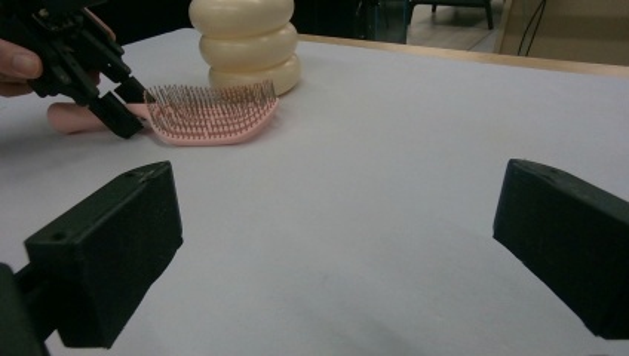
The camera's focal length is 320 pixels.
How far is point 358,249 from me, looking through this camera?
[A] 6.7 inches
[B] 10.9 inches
A

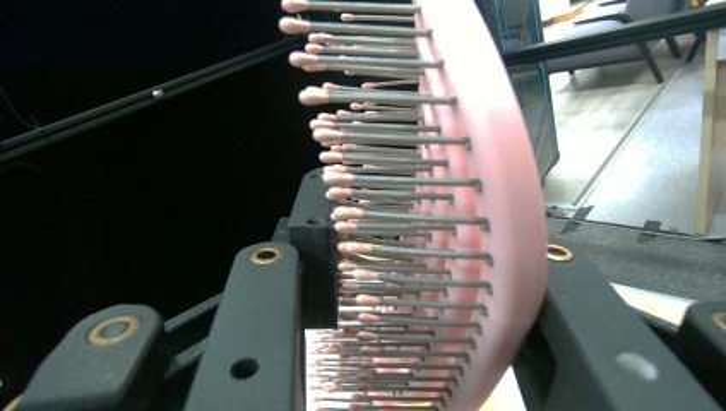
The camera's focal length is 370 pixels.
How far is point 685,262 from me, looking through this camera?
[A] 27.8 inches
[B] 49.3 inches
B

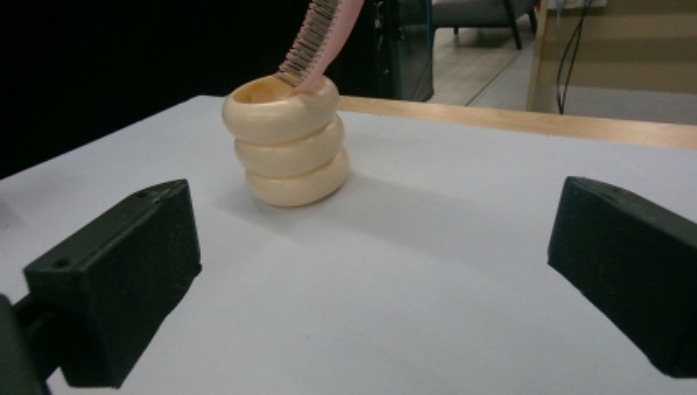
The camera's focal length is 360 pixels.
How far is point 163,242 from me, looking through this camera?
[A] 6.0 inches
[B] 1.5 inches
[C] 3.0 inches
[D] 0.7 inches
C

